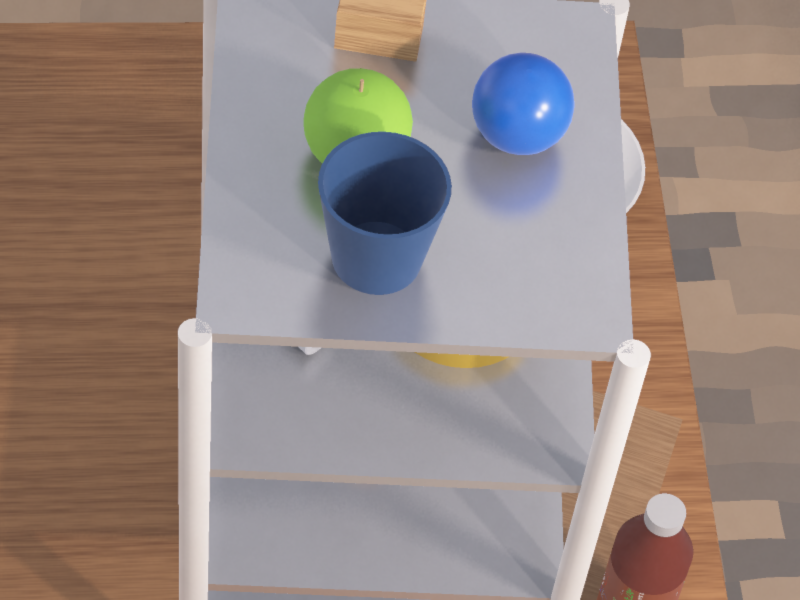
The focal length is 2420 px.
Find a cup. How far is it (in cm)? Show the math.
Pixel: (382, 202)
Edge pixels: (343, 281), (406, 135)
Apparent size = √((406 − 343)² + (281 − 135)²) = 159 px
Actual size ≈ 10.0 cm
Distance from the camera = focal length × actual size ÷ apparent size = 2420 × 10.0 ÷ 159 = 152.2 cm
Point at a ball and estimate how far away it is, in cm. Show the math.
Pixel: (523, 103)
Edge pixels: (472, 104), (574, 104)
Apparent size = 574 − 472 = 102 px
Actual size ≈ 6.6 cm
Distance from the camera = focal length × actual size ÷ apparent size = 2420 × 6.6 ÷ 102 = 156.6 cm
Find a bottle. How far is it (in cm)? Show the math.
Pixel: (650, 554)
Edge pixels: (614, 541), (690, 564)
Apparent size = √((690 − 614)² + (564 − 541)²) = 79 px
Actual size ≈ 6.1 cm
Distance from the camera = focal length × actual size ÷ apparent size = 2420 × 6.1 ÷ 79 = 186.9 cm
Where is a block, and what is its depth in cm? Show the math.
Pixel: (380, 27)
Edge pixels: (336, 20), (421, 31)
Apparent size = √((421 − 336)² + (31 − 20)²) = 86 px
Actual size ≈ 5.7 cm
Distance from the camera = focal length × actual size ÷ apparent size = 2420 × 5.7 ÷ 86 = 160.4 cm
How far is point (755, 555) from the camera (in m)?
2.721
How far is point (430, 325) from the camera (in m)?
1.510
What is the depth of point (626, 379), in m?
1.516
